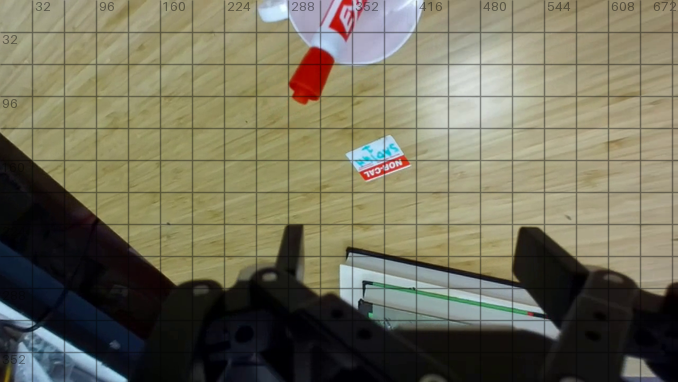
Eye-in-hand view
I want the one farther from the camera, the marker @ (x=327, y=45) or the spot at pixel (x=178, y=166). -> spot at pixel (x=178, y=166)
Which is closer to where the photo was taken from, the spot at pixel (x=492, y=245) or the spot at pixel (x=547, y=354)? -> spot at pixel (x=547, y=354)
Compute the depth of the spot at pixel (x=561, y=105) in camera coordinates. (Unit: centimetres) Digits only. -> 28.7
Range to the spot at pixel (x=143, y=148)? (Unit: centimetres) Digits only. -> 44.5
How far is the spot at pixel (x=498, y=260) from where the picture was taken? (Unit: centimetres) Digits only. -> 42.4
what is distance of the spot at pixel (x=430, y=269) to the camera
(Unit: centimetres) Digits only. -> 45.7
